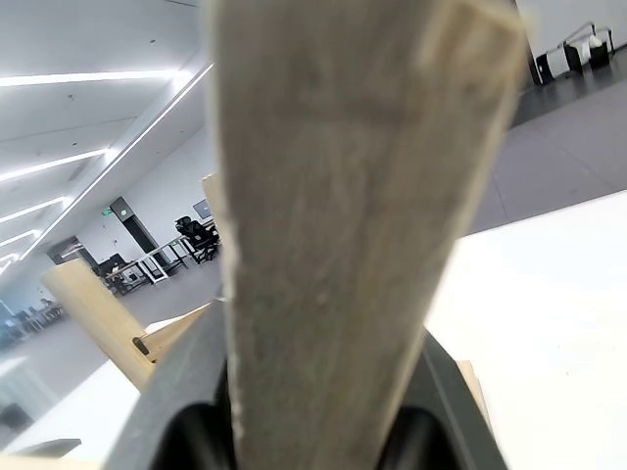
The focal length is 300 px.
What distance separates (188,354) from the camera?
2.64 inches

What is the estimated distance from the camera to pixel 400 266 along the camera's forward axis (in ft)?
0.154

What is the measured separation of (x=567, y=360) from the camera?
22.5 cm

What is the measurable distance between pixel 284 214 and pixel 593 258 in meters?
0.376

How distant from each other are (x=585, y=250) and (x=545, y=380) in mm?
169

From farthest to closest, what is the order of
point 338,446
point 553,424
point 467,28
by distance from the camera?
point 553,424, point 338,446, point 467,28

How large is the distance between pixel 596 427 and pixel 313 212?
25.3 centimetres

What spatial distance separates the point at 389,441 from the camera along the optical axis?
0.062 meters

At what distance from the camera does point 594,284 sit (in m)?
0.268

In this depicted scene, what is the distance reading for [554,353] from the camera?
234mm

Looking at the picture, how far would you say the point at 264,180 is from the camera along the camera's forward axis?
4.3 cm

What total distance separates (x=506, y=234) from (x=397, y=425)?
425 millimetres

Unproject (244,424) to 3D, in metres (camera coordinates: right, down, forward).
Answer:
(-0.013, 0.034, 0.059)

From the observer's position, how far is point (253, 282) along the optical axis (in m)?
0.048

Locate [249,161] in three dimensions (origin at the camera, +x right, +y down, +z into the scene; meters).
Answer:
(-0.009, -0.013, 0.042)

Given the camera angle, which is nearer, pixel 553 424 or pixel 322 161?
pixel 322 161

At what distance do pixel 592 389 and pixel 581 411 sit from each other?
0.065 feet

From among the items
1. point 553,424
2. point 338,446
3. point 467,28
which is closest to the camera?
point 467,28

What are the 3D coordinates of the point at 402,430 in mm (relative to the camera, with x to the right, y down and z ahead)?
(19, 37, 62)

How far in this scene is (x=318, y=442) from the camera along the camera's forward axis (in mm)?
60

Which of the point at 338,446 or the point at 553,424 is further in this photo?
the point at 553,424

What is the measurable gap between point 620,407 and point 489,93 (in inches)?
10.04
